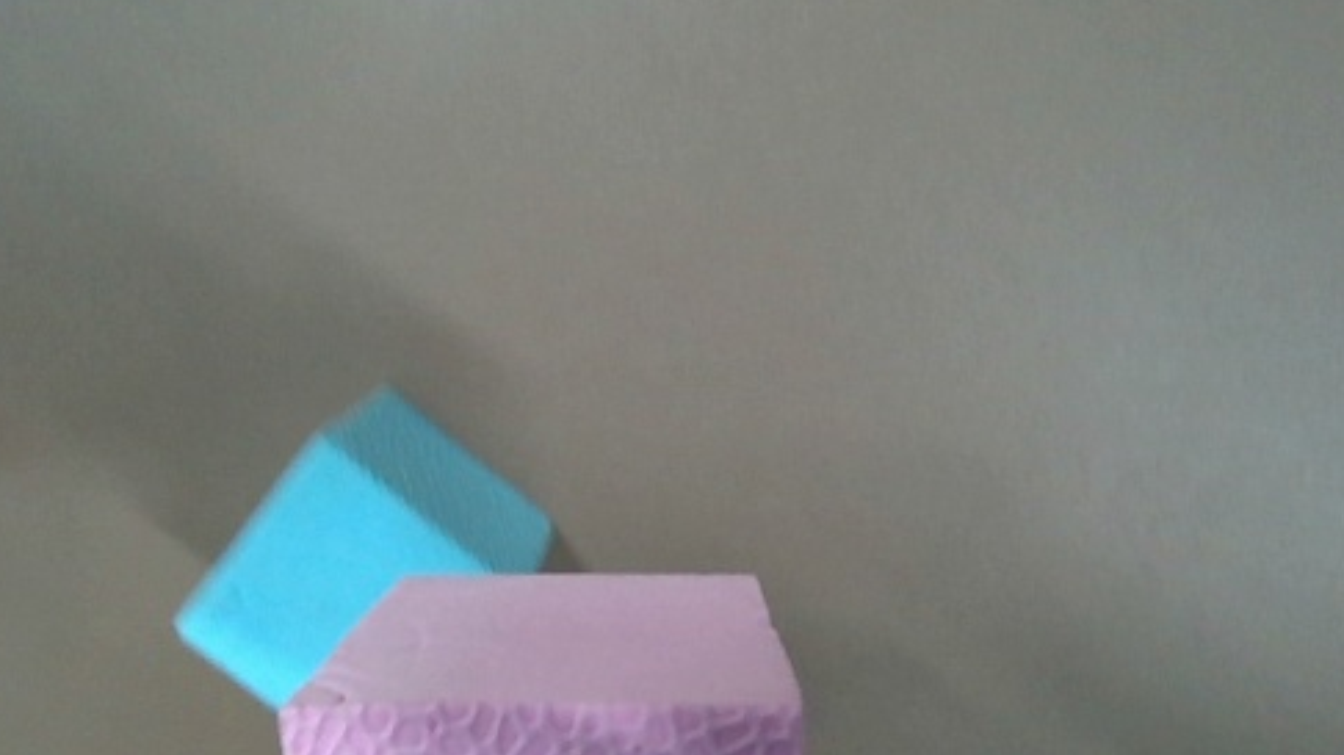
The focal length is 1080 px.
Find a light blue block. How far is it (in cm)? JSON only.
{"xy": [383, 501], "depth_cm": 23.7}
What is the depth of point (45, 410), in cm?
29.7
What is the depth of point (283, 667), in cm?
24.7
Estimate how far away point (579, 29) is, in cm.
26.6
